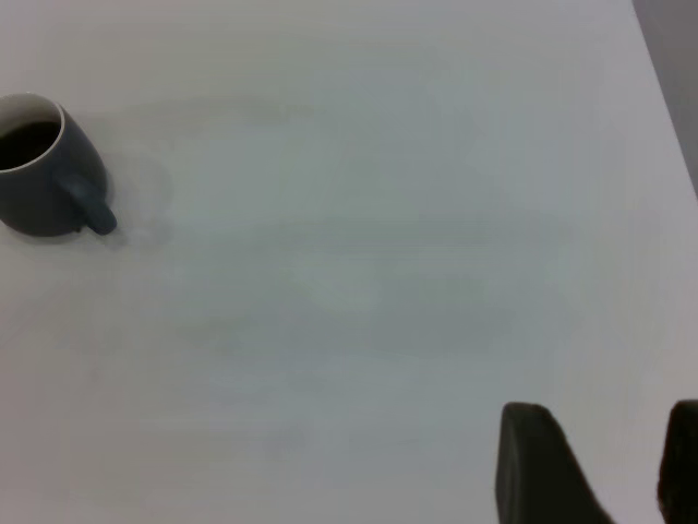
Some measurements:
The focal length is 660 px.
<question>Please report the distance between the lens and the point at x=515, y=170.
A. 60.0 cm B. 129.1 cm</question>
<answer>A.</answer>
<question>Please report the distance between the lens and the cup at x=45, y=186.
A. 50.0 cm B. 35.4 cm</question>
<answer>A.</answer>
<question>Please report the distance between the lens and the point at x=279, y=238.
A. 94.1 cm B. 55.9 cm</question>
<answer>B.</answer>
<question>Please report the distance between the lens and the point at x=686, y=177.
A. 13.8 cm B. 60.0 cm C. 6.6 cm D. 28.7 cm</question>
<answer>B.</answer>
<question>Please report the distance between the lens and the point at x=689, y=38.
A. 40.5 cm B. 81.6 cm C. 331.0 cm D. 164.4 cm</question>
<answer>B.</answer>
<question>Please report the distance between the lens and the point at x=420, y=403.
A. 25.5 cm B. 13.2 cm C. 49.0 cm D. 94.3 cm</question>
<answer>C.</answer>
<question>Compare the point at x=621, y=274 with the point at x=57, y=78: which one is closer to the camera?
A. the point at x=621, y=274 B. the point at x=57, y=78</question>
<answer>A.</answer>
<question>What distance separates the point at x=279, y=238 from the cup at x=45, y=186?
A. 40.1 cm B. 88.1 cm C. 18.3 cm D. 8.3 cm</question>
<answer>C.</answer>
